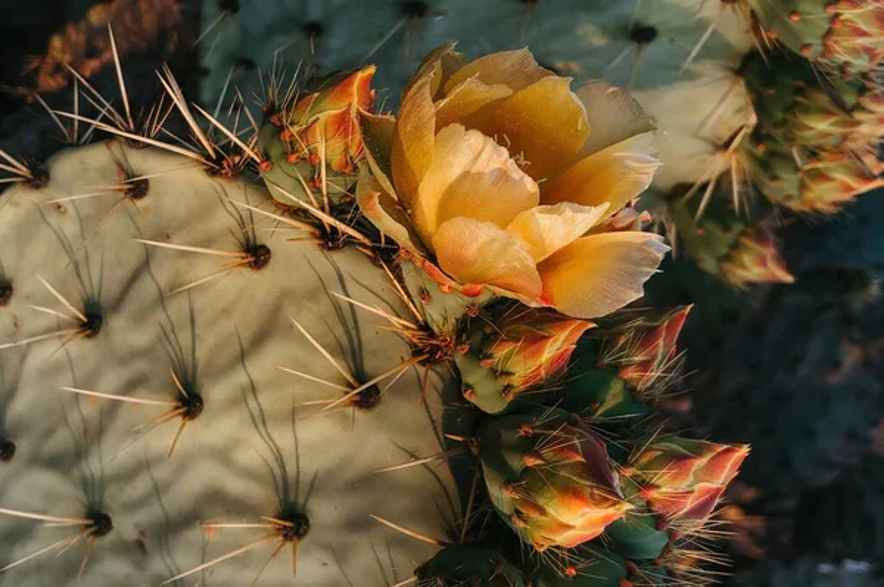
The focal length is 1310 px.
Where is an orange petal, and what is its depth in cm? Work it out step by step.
Location: (413, 140)
Edges: (404, 204), (423, 77)
Size in pixels = √((423 - 404)² + (204 - 77)²) = 128 px
Real size ≈ 2.7 cm
Distance from the camera = focal length × real size / size in pixels = 1310 × 2.7 / 128 = 27.6 cm
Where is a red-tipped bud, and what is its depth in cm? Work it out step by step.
Location: (687, 475)
Edges: (643, 487), (741, 463)
Size in pixels = √((741 - 643)² + (487 - 463)²) = 101 px
Real size ≈ 2.5 cm
Distance from the camera = focal length × real size / size in pixels = 1310 × 2.5 / 101 = 32.4 cm
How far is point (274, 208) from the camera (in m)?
0.354
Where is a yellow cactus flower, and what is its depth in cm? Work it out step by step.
Location: (516, 182)
Edges: (363, 117), (663, 252)
Size in pixels = √((663 - 363)² + (252 - 117)²) = 329 px
Real size ≈ 7.3 cm
Distance from the camera = focal length × real size / size in pixels = 1310 × 7.3 / 329 = 29.1 cm
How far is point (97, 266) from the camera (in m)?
0.376
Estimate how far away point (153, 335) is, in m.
0.365
